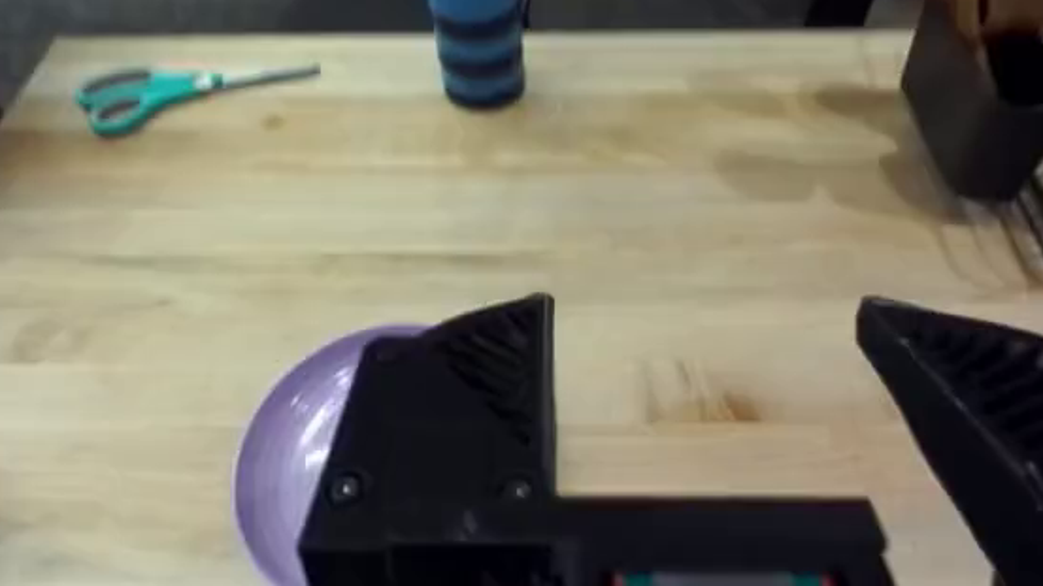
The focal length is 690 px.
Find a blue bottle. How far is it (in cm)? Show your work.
Pixel: (472, 2)
Edges: (431, 10), (519, 2)
Size in pixels = √((519 - 431)² + (10 - 2)²) = 88 px
Physical size ≈ 7.4 cm
Distance from the camera = focal length · physical size / size in pixels = 690 · 7.4 / 88 = 58.0 cm
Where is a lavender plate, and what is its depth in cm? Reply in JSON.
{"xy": [306, 447], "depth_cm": 43.1}
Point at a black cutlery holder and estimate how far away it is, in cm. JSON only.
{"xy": [987, 87], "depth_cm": 44.9}
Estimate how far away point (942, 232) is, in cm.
53.6
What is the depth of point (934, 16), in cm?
51.9
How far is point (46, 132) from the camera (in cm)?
62.3
